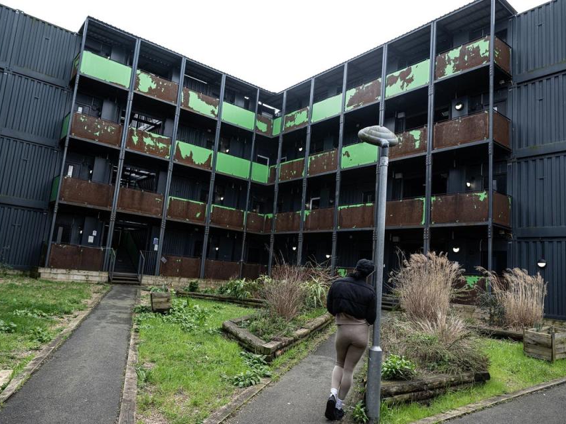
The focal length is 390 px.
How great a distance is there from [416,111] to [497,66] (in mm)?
4586

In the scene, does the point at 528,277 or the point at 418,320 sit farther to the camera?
the point at 528,277

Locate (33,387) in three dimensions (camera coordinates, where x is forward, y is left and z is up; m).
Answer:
(4.95, 3.16, -2.23)

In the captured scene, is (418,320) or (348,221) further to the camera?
(348,221)

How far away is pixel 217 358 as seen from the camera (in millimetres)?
6769

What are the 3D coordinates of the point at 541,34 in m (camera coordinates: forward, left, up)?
(15.31, -9.94, 6.86)

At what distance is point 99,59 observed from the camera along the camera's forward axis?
61.4ft

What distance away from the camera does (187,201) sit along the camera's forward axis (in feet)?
68.6

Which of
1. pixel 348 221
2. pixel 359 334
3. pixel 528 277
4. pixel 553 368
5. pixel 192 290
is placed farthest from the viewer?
pixel 348 221

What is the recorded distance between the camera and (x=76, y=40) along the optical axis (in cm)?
1987

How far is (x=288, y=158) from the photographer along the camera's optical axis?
25.7m

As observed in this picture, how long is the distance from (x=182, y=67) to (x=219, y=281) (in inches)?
462

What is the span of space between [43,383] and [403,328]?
5.93m

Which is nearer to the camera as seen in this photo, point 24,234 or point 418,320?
point 418,320

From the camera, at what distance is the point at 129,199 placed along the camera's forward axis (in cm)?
1909

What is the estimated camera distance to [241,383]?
5.76 m

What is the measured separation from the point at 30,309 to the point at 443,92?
17321mm

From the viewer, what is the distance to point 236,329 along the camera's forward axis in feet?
27.3

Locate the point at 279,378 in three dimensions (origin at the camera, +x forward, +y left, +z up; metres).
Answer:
(6.24, 0.06, -2.64)

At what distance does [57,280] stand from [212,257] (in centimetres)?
846

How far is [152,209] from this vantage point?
64.9 feet

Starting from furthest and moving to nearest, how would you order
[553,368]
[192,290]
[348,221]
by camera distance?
[348,221]
[192,290]
[553,368]

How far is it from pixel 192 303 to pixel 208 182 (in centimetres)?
1260
